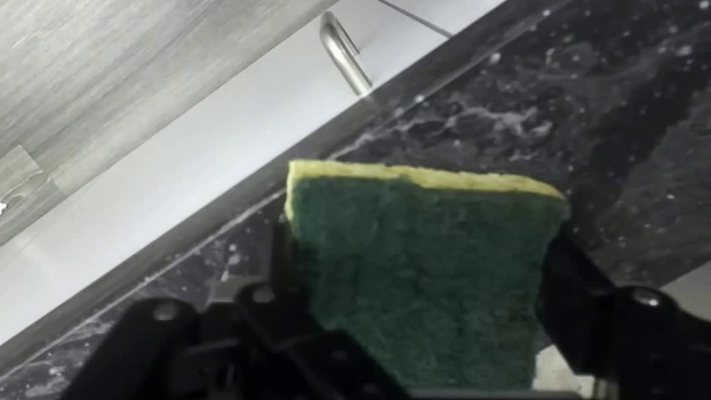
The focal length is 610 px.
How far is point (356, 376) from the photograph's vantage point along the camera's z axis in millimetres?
91

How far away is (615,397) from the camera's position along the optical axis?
3.69 inches

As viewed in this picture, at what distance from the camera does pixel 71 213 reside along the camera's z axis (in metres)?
1.00

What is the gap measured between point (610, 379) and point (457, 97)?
0.08m

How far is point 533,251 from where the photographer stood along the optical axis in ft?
0.51

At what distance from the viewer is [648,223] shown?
0.576ft

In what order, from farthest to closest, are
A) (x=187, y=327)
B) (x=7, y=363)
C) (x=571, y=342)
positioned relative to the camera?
(x=7, y=363) > (x=571, y=342) > (x=187, y=327)

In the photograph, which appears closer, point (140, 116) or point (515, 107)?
point (515, 107)

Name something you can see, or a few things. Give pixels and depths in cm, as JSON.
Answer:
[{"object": "sponge", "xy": [431, 281], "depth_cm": 15.6}]

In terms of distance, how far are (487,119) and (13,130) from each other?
1.15 meters

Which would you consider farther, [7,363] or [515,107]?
[7,363]

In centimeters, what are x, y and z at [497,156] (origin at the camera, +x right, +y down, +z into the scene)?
(3.8, -1.2, 16.7)

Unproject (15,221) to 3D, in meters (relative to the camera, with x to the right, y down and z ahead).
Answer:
(-0.673, 0.042, 1.158)

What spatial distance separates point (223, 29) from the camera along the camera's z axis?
103.6cm

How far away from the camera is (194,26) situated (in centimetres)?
103.2

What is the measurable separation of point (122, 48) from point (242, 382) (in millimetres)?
1049

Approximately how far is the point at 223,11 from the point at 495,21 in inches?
36.74

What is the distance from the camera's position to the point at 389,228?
0.15 metres
